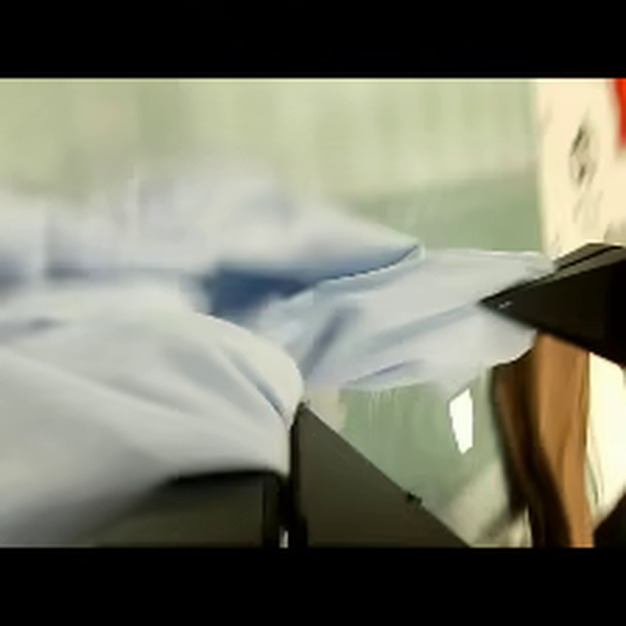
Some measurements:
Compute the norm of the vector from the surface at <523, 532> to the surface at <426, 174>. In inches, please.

14.5 inches.

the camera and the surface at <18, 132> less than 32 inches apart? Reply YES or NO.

YES.

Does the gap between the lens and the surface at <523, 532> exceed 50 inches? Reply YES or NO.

NO.

